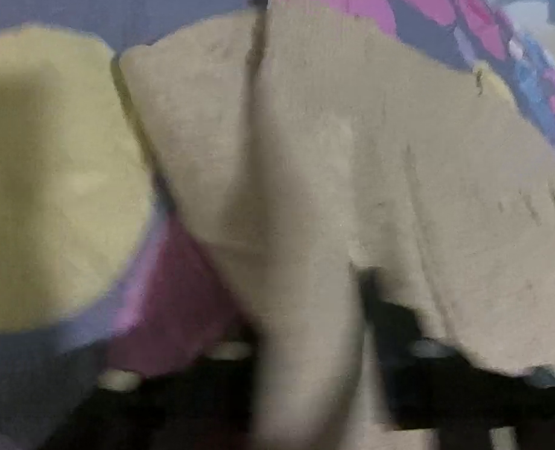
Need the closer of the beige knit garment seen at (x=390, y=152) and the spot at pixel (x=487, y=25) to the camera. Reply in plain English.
Going with the beige knit garment seen at (x=390, y=152).
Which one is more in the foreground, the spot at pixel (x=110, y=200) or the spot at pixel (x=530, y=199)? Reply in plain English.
the spot at pixel (x=110, y=200)
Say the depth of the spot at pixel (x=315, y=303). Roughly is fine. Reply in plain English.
Somewhere near 10 centimetres.
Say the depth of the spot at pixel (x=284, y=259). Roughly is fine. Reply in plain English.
11 centimetres.
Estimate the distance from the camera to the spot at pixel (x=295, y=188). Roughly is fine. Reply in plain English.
Roughly 11 centimetres from the viewpoint.
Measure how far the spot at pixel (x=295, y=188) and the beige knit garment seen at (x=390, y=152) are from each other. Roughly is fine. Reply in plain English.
My estimate is 7 centimetres.
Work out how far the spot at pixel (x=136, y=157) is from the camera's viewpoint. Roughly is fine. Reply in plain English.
It's about 10 centimetres away.
